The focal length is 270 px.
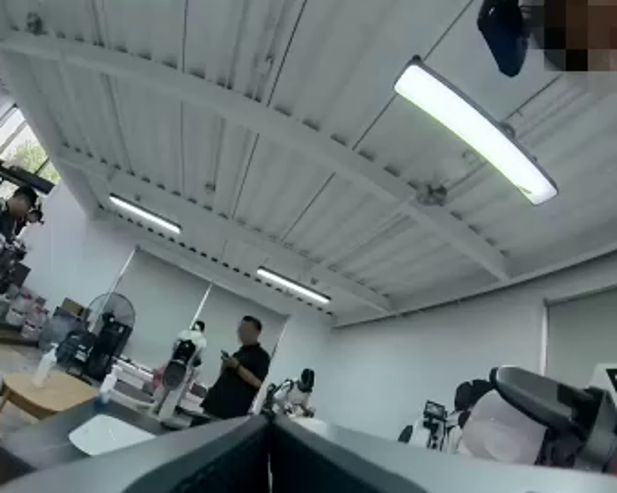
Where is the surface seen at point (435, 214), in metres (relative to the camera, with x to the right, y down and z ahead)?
(1.079, -0.283, 2.310)

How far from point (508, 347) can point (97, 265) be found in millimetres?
6206

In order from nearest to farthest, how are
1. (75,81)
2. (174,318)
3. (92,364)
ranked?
(75,81) → (92,364) → (174,318)

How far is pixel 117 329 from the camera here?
3698 mm

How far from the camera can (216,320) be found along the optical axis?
4.71 metres

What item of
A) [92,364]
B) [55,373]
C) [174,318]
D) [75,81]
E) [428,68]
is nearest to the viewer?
[428,68]

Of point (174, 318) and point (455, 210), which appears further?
point (174, 318)

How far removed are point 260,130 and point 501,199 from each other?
200.1cm

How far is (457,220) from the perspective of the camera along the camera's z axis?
94.92 inches

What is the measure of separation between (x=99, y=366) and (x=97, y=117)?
372.7 cm

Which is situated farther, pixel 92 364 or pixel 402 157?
pixel 92 364

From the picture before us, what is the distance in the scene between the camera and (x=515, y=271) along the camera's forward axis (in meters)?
2.52

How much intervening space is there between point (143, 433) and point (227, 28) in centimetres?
232.6

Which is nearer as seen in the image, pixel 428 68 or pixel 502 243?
pixel 428 68

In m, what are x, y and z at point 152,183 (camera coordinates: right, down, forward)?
(-2.103, -0.920, 3.390)

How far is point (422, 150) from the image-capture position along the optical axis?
79.20 inches

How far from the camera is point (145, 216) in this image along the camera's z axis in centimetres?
351.8

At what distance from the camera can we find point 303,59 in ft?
5.47

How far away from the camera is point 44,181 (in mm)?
4460

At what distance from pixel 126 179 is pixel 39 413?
3213mm

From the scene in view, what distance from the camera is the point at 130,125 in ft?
8.21

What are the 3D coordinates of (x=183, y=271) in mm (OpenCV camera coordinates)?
(-2336, 433, 4795)

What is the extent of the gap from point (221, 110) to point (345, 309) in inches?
155.11
